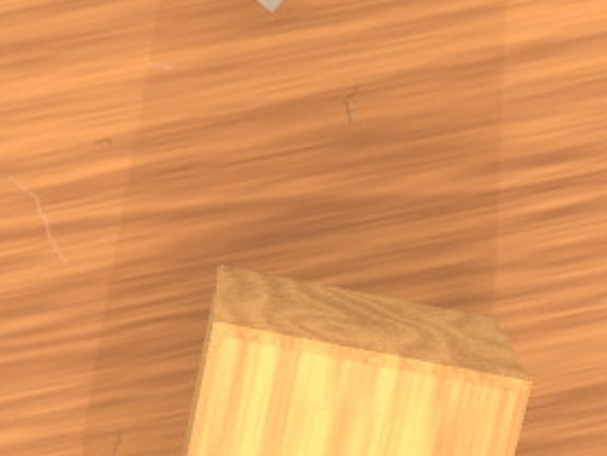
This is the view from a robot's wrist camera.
the surface at (476, 12) camera distance:
22.7 cm
the surface at (264, 365) z distance from camera:
19.9 cm
the surface at (551, 143) distance from viewpoint:
23.1 cm
